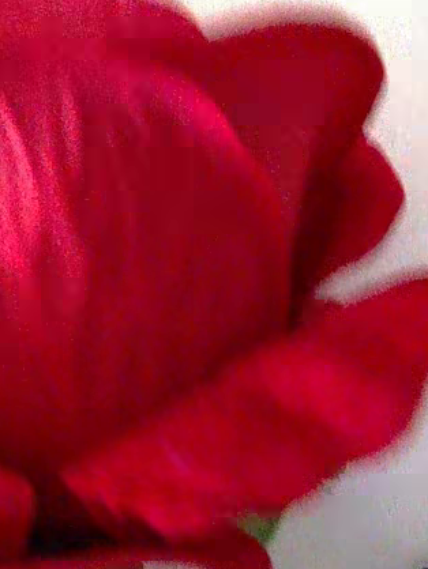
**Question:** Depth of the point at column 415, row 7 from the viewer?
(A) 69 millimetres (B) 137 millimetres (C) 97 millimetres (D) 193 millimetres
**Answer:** C

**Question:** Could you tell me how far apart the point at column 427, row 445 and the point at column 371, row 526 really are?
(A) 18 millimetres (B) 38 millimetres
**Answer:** A

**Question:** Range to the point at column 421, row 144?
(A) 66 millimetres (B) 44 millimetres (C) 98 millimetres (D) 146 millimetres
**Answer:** C

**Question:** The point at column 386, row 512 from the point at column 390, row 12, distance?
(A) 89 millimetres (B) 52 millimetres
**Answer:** A

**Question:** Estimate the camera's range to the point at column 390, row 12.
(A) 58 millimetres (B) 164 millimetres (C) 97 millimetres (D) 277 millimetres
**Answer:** C

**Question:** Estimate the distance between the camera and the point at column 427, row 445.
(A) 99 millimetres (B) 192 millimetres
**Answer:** A

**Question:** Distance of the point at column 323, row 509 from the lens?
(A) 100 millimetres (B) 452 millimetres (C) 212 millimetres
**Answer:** A

